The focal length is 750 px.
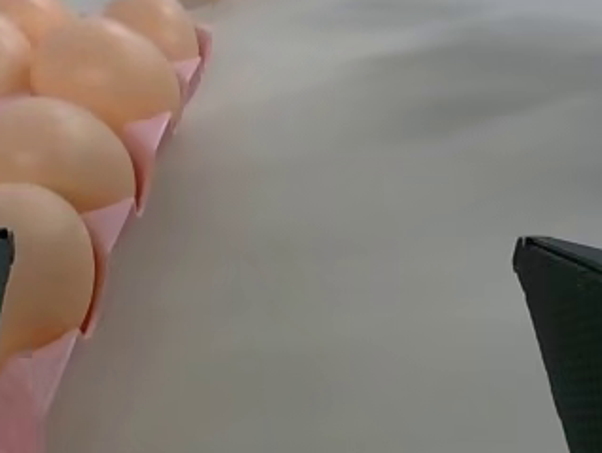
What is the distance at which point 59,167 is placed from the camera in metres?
0.18

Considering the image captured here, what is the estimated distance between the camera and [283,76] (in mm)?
308

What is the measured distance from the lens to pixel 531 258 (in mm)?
106

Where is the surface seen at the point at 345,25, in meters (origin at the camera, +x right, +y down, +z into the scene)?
(0.020, -0.094, 0.351)

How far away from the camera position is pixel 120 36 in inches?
8.64

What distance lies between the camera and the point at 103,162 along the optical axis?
190mm

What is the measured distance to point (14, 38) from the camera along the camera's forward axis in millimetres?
219

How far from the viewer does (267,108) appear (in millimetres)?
287

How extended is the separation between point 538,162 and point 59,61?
0.535ft

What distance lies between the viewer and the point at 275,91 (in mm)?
298

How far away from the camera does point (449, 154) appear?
267 mm

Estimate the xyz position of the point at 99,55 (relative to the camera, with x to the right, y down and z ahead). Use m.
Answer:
(-0.060, -0.051, 0.215)

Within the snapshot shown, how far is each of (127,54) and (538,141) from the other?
0.15 metres

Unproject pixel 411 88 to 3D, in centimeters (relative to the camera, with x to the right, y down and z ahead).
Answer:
(4.3, -5.5, 30.2)
